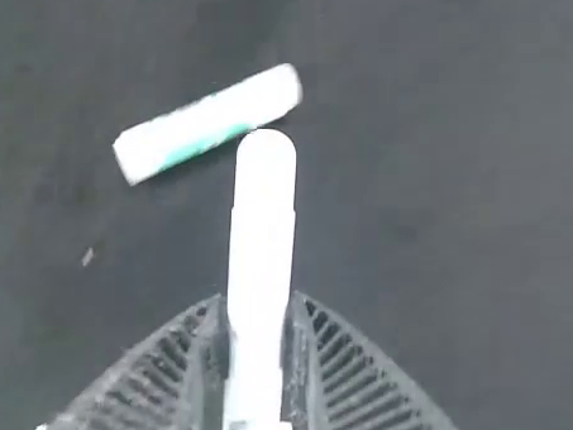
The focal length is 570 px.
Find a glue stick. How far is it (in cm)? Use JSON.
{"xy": [209, 124], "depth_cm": 27.1}
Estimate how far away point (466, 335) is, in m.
0.280
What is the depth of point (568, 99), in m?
0.310
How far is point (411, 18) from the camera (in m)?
0.302
